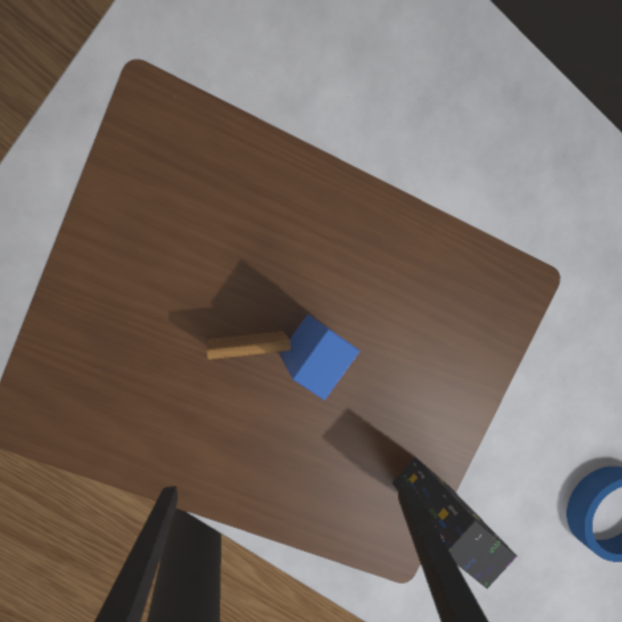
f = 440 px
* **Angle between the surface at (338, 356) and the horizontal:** 0 degrees
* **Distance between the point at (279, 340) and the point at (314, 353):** 5 centimeters
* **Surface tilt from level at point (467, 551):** 0 degrees
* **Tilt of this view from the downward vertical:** 13 degrees
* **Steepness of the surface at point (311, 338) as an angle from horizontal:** 90 degrees
